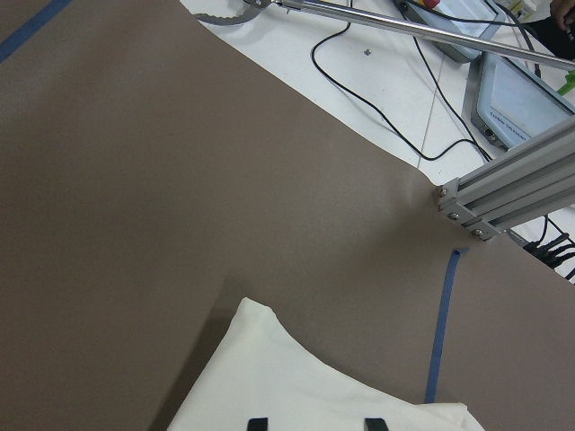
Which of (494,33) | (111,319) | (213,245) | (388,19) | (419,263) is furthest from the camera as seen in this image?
(494,33)

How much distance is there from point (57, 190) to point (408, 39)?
62.4cm

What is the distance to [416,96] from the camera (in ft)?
2.138

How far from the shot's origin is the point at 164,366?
0.836 ft

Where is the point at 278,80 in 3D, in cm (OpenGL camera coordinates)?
(-0.8, 12.7, -38.4)

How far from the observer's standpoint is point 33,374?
0.224 m

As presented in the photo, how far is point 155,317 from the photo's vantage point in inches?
10.35

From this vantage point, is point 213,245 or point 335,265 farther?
point 335,265

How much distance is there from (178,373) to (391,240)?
0.214 meters

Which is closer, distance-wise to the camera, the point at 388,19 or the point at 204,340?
the point at 204,340

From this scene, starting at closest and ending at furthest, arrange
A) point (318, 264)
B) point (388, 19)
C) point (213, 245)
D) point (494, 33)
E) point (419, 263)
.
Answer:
point (213, 245)
point (318, 264)
point (419, 263)
point (388, 19)
point (494, 33)

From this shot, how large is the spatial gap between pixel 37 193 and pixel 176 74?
0.142 meters

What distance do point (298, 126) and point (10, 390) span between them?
0.281m

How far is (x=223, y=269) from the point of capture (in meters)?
0.295

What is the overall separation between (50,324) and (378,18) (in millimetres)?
578

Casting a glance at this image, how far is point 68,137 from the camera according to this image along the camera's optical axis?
279 millimetres

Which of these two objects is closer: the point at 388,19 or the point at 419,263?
the point at 419,263

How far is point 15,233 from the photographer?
0.804 ft

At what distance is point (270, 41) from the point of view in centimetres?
54.8

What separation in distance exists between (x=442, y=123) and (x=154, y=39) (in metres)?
0.473

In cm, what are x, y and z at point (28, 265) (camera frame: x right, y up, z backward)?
(-15.1, -2.8, -24.2)

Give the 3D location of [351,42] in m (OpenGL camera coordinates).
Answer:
(0.096, 0.263, -0.627)

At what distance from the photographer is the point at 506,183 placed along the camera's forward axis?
0.358 metres
